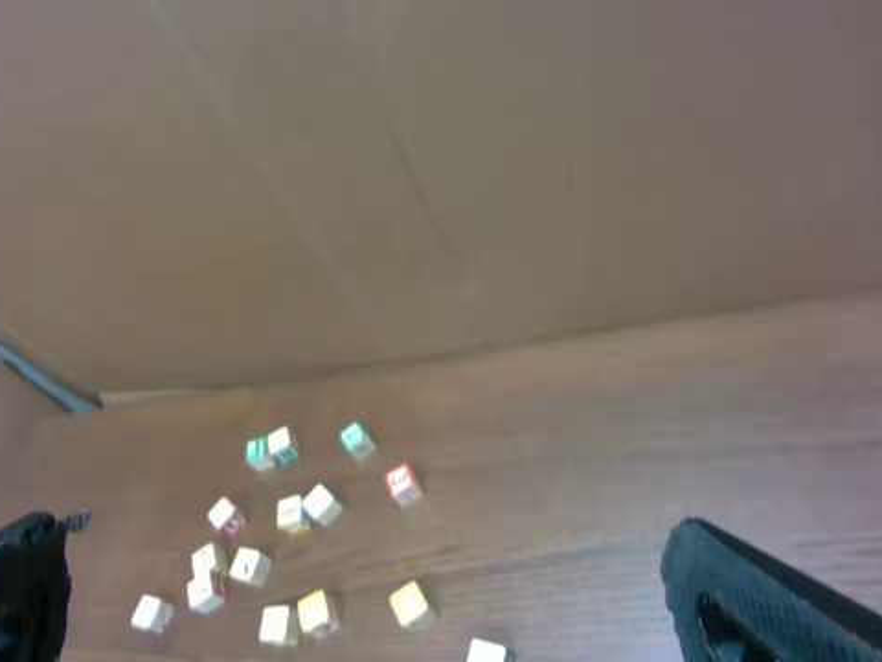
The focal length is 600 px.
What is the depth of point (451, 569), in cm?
59.7
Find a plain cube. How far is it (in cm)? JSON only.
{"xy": [322, 506], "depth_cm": 67.7}
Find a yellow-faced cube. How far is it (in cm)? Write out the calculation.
Location: (408, 600)
Edges: (399, 588), (422, 626)
Apparent span = sqrt((422 - 399)^2 + (626 - 588)^2) = 44 px
Real span ≈ 3.9 cm
Depth = focal length * real span / apparent span = 600 * 3.9 / 44 = 53.2 cm
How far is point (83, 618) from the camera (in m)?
0.760
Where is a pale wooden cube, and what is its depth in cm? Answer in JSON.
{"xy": [278, 626], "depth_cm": 60.7}
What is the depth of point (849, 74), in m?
0.439
